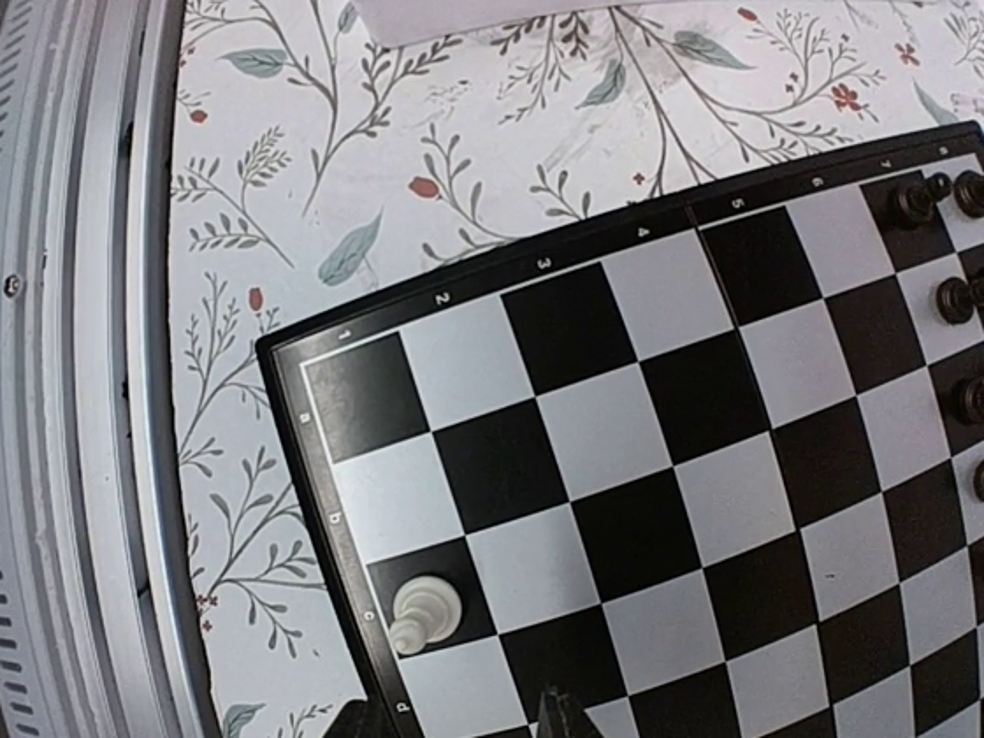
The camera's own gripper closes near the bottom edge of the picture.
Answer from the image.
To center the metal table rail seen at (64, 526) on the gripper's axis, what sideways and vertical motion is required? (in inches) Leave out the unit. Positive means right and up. -6.3, -1.7
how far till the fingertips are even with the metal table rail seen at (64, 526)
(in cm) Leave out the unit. 10.9
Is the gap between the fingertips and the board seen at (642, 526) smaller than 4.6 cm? No.
